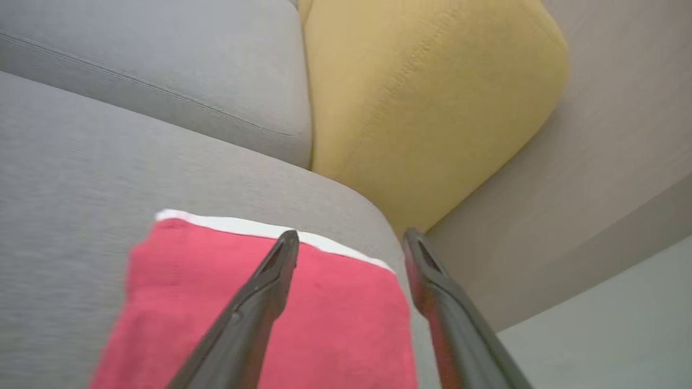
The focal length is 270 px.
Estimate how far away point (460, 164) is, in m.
0.480
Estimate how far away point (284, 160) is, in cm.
47.6
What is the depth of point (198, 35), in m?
0.451
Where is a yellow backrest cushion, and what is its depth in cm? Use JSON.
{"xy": [438, 72], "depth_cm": 35.9}
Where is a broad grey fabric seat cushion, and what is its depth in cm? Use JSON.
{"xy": [195, 62], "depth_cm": 40.1}
